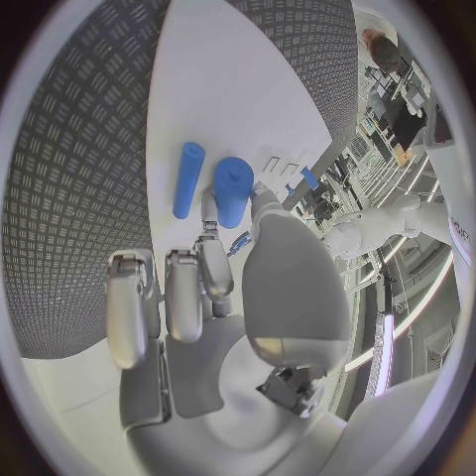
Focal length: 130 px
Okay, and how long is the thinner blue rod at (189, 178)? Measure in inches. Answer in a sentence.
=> Based on the photo, the length of the thinner blue rod at (189, 178) is estimated at 2 inches.
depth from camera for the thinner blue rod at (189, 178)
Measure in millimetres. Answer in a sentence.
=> The depth of the thinner blue rod at (189, 178) is 79 millimetres.
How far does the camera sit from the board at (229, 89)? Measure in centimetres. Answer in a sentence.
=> The camera is separated from the board at (229, 89) by 6 centimetres.
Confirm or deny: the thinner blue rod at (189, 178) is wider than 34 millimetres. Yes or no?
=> no
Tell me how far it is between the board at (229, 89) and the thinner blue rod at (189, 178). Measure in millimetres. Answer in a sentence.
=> Measured point to point, the board at (229, 89) and the thinner blue rod at (189, 178) are 52 millimetres apart.
